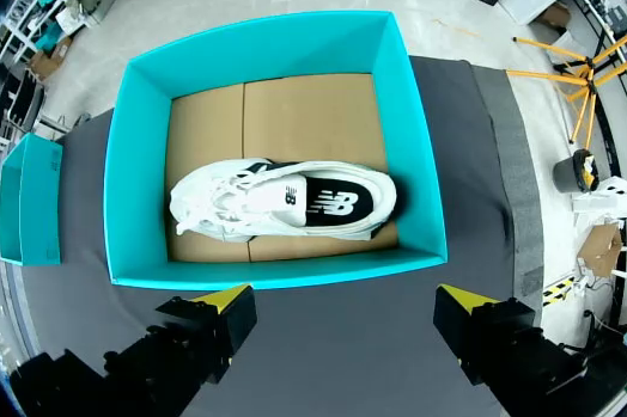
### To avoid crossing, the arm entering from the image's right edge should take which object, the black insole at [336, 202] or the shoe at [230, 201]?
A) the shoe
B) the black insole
B) the black insole

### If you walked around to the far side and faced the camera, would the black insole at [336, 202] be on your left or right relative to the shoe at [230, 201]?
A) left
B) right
A) left

